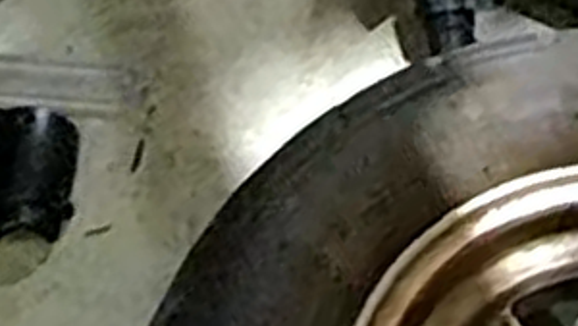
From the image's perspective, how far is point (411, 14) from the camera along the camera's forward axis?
0.518 metres

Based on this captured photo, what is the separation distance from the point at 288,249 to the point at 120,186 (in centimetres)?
15.6

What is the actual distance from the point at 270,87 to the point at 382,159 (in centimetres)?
15.8

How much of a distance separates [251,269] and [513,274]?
0.263 feet

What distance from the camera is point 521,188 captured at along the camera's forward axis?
356 millimetres

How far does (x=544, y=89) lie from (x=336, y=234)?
7.8 cm

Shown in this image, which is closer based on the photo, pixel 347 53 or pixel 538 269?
pixel 538 269

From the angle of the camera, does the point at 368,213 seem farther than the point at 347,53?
No

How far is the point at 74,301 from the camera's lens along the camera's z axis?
45.6cm

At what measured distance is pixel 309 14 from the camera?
1.710 feet

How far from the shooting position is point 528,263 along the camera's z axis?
0.364m

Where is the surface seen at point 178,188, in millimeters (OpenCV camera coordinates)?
(-42, 10, 479)

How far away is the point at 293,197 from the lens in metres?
0.348

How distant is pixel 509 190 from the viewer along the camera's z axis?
356 mm

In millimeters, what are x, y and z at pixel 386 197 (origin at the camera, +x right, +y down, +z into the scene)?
(27, 10, 350)

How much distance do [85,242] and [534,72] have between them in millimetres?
188

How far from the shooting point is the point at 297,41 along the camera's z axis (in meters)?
0.515

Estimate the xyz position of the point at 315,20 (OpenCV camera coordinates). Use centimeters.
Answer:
(1.1, -5.9, 52.0)

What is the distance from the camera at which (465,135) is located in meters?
0.359

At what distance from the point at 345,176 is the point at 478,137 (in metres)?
0.042
